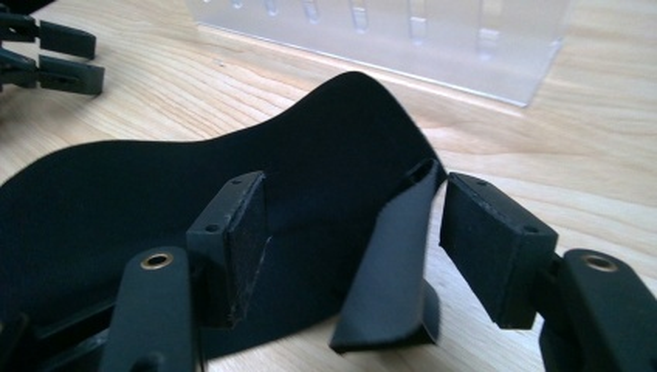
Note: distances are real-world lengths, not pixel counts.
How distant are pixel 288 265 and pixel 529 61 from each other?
160 mm

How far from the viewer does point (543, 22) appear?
156 millimetres

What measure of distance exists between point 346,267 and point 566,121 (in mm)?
141

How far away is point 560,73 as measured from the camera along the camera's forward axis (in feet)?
0.66

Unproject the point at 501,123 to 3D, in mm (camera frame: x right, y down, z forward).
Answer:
(96, -35, 186)

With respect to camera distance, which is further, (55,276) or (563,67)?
(563,67)

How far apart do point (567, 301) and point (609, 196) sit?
0.12 m

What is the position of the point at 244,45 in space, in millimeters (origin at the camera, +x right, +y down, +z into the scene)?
(-71, -119, 286)

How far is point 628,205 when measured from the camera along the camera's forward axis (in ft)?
0.49

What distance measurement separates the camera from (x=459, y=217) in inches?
3.66

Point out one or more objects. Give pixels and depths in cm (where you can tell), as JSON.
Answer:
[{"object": "fabric", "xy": [155, 192], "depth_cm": 20.0}, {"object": "folded black strap", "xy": [392, 262]}]

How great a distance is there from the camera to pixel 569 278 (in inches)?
2.47

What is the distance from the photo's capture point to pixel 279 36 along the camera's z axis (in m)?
0.27

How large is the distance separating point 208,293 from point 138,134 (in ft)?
0.70

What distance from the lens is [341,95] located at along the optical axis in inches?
8.42

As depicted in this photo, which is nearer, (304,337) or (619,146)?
(304,337)

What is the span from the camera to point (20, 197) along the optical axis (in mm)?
200

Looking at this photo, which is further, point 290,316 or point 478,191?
point 290,316
